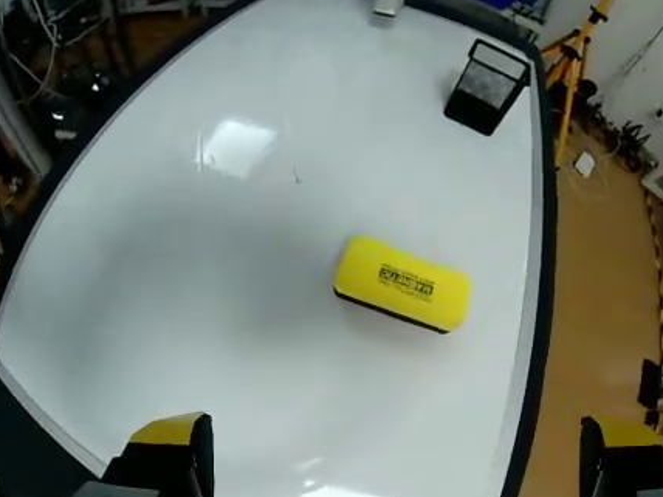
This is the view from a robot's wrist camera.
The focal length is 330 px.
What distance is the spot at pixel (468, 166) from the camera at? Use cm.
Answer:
34.7 cm
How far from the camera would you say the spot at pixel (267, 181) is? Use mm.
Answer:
321 mm
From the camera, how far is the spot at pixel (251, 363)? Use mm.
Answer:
245 mm
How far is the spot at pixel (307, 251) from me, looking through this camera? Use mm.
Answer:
289 mm
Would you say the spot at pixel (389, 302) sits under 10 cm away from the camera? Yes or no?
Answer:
no
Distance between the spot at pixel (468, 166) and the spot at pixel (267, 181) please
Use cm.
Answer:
22.4 cm
